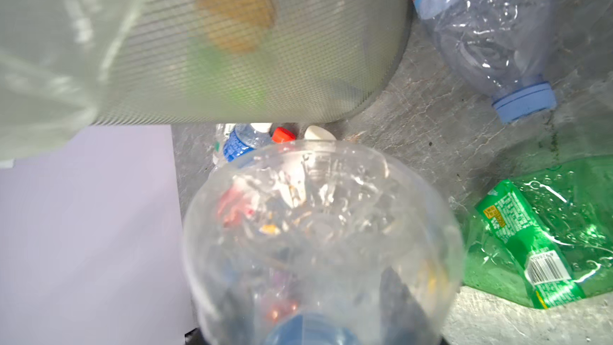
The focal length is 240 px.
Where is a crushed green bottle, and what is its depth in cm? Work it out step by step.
Pixel: (559, 229)
Edges: (558, 165), (558, 305)
Apparent size = 305 - 165 = 140 px
True size ≈ 8.7 cm
Distance = focal length * true size / apparent size = 240 * 8.7 / 140 = 14.9 cm
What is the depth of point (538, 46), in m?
0.160
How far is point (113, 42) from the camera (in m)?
0.078
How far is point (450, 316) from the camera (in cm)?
22.9
